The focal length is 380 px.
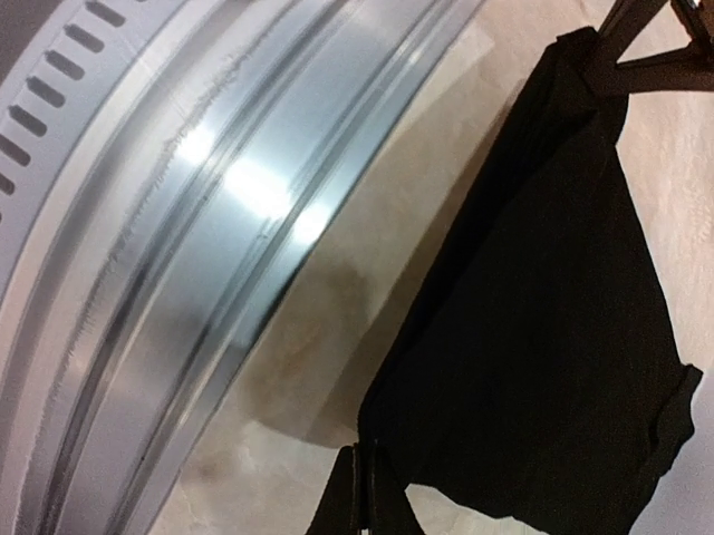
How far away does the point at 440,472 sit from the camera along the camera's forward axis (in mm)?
177

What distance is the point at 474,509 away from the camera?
0.200 metres

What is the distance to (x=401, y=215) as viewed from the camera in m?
0.145

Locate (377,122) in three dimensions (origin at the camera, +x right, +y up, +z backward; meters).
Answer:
(0.007, 0.053, -0.134)

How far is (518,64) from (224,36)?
0.135 m

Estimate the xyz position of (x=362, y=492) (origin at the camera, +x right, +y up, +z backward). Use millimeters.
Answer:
(1, -51, -76)

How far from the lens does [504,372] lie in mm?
178

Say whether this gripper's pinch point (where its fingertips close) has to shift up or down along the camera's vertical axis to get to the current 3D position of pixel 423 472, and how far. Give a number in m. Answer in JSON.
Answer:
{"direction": "down", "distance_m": 0.052}

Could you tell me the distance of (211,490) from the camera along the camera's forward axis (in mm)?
133

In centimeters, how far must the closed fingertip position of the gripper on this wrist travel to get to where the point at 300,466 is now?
6.9

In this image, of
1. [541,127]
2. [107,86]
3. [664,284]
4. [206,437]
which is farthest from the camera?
[664,284]

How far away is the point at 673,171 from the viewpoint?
9.78 inches

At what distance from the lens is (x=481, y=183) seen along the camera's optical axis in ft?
0.495

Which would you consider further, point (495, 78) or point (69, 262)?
point (495, 78)

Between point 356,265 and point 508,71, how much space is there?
0.118 m

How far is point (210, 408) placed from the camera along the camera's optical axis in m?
0.128

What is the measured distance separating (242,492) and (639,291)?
282 millimetres

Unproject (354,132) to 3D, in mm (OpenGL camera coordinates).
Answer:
(-2, 48, -131)

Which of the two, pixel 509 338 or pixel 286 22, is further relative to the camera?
pixel 509 338

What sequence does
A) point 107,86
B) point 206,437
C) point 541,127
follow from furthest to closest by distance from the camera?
point 541,127 → point 206,437 → point 107,86

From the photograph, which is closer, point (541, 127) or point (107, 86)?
point (107, 86)

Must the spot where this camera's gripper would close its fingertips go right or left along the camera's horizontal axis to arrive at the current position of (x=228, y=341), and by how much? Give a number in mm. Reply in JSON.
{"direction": "left", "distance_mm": 47}

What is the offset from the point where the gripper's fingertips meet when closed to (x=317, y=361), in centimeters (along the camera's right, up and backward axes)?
(-1.7, 1.6, -4.8)

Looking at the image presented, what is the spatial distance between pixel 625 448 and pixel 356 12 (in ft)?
1.353

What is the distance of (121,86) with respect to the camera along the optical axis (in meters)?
0.095

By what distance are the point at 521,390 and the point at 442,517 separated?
0.095 metres

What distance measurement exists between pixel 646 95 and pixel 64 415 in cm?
39.7
